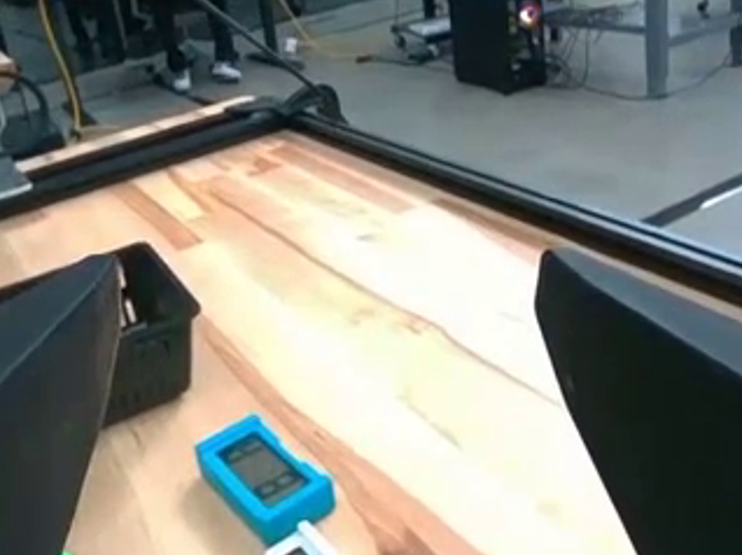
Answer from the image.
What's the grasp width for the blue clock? ~3.5 cm
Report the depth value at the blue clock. ~32.1 cm
